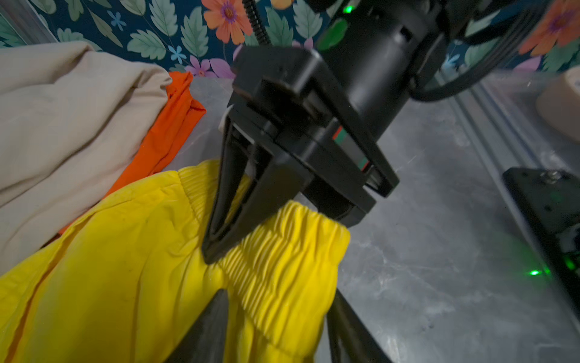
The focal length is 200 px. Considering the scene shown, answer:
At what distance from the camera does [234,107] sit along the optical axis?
0.11m

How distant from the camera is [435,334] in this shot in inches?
6.13

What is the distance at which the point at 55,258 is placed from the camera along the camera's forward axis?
0.437 feet

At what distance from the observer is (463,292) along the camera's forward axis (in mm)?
171

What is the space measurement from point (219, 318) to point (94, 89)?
0.25 m

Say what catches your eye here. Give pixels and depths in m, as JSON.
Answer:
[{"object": "waistband", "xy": [282, 251], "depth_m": 0.090}]

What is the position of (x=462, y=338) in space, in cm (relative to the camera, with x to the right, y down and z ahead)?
(14.1, 11.0, 15.5)

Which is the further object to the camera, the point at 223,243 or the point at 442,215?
the point at 442,215

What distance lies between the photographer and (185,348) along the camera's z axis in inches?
2.40

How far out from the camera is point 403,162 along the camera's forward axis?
24.6 cm

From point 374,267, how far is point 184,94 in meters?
0.31

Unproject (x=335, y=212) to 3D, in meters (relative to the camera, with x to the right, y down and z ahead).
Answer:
(0.032, 0.015, 0.114)

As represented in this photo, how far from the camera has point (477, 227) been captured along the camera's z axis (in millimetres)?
202

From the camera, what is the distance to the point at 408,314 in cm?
16.3

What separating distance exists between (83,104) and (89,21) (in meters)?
0.31

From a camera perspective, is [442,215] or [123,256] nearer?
[123,256]

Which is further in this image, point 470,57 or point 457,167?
point 470,57

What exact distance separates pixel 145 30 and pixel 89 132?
0.29m
